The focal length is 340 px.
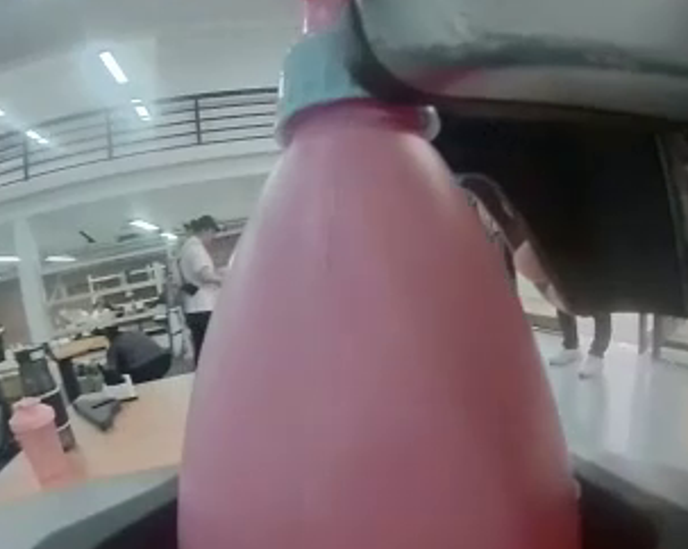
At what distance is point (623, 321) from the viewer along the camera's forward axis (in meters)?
2.330

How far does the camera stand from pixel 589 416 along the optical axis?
1.482 m

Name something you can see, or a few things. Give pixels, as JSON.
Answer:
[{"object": "teal collar", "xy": [328, 78]}]

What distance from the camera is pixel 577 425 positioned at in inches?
56.51

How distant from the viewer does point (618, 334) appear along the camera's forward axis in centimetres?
232.0
